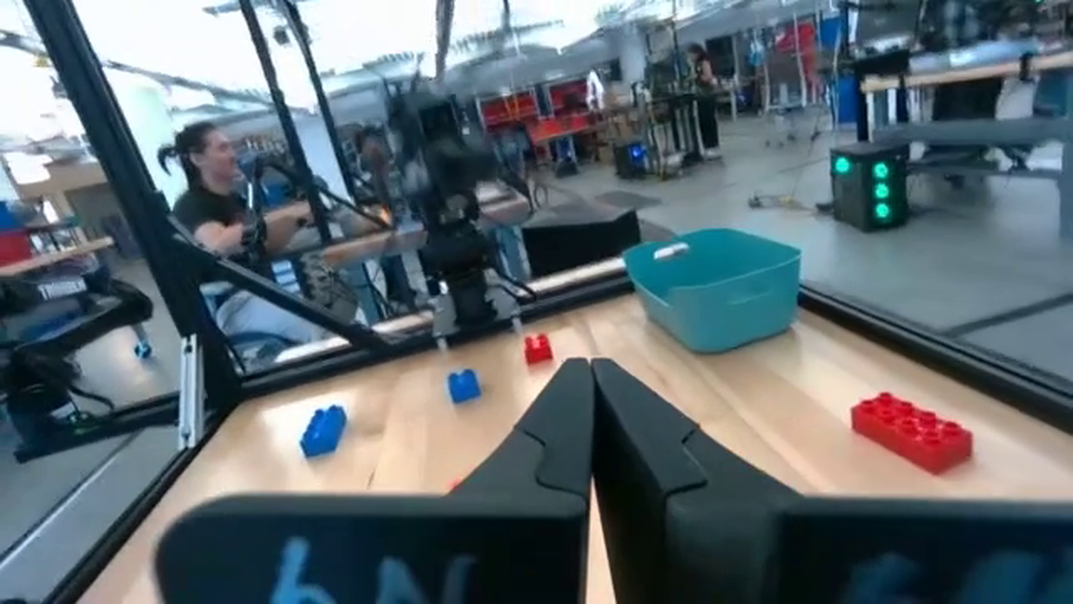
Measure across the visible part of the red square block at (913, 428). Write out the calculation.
Physical size ≈ 3.5 cm
Endpoints: (900, 455), (923, 410)
Size in pixels = √((923 - 900)² + (455 - 410)²) = 51 px
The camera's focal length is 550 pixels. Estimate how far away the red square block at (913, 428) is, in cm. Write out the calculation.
Distance = focal length × physical size / size in pixels = 550 × 3.5 / 51 = 37.7 cm
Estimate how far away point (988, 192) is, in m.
3.153
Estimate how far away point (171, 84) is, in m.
2.842
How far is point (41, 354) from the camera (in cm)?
71.1
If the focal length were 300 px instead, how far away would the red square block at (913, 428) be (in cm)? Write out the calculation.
Distance = focal length × physical size / size in pixels = 300 × 3.5 / 51 = 20.6 cm
